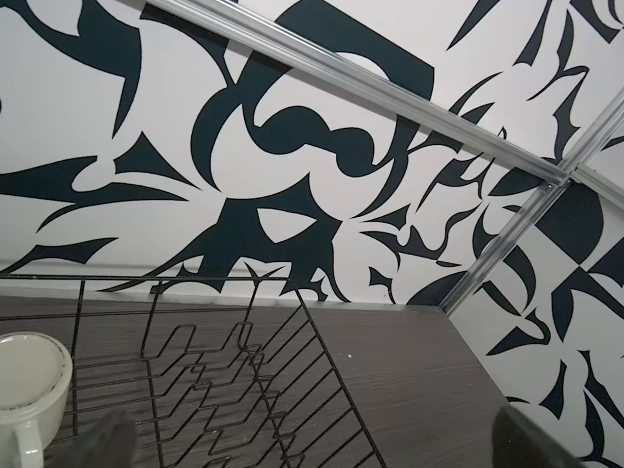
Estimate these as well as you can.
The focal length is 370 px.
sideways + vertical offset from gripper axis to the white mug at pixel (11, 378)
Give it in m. left: 0.249 m, down: 0.162 m
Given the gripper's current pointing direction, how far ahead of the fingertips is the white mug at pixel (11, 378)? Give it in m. 0.159 m
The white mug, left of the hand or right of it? left
